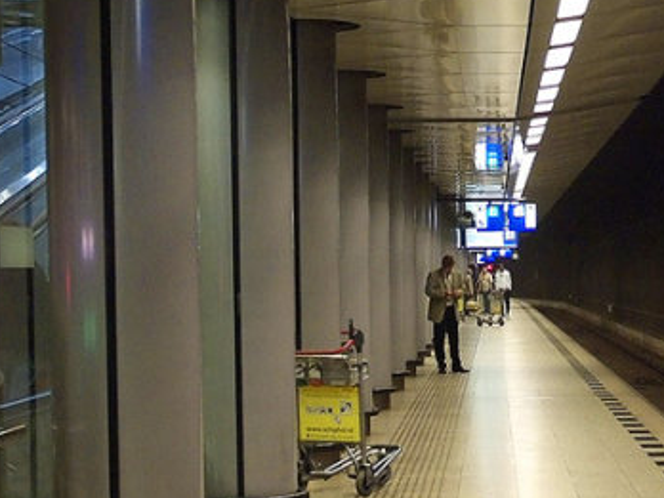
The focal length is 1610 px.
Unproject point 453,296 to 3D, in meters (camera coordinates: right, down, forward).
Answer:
(1.68, 0.66, 22.34)

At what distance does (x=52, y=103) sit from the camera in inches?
246

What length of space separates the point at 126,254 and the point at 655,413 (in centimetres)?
1217

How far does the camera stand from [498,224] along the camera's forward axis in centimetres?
5287

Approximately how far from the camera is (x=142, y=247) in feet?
20.3

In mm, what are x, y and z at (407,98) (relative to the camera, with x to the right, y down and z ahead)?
(857, -1702, 18379)

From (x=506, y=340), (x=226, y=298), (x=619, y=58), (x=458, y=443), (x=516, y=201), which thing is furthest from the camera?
(x=516, y=201)

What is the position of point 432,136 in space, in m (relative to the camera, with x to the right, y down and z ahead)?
(1.44, -1.61, 23.24)

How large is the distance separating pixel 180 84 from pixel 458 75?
33.0 ft

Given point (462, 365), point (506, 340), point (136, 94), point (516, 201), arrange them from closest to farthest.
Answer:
1. point (136, 94)
2. point (462, 365)
3. point (506, 340)
4. point (516, 201)

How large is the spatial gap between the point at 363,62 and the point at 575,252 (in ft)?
157

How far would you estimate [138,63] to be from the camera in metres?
6.20

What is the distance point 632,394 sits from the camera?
66.6ft

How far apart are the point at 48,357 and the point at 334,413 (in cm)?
434

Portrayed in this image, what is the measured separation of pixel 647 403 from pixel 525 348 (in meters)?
13.6

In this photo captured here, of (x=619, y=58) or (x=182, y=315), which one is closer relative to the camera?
(x=182, y=315)

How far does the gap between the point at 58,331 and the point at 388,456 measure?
5.40 metres

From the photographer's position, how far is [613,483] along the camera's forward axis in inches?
439

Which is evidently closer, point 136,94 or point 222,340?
point 136,94

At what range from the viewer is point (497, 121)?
21.0 metres

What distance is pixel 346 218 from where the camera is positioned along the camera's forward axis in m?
16.0

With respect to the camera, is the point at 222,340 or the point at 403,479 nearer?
the point at 222,340

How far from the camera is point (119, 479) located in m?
6.22
